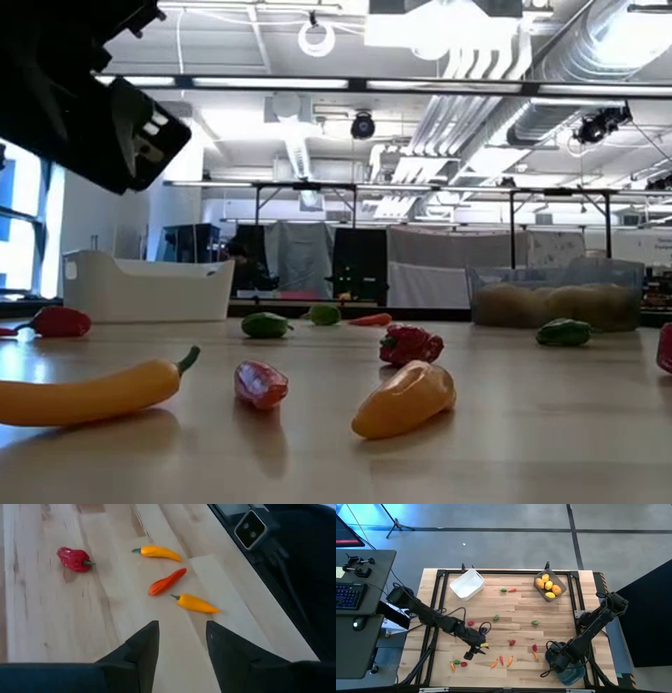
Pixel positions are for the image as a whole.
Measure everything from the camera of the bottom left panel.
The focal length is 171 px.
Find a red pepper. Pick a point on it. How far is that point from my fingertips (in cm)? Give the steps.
Where the fingertips would meet: pixel (184, 629), depth ≈ 11.0 cm
Red pepper: pixel (73, 559), depth ≈ 19.5 cm
Ahead = object depth - fingertip depth = 19.5 - 11.0 = 8.5 cm
Right of the fingertips ≈ -12.0 cm
Down from the fingertips ≈ -6.6 cm
Distance = √(ahead² + right² + down²) = √(8.5² + (-12.0)² + (-6.6)²) = 16.1 cm
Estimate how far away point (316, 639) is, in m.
0.220
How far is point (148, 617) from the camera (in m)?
0.196
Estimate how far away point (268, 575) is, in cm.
25.2
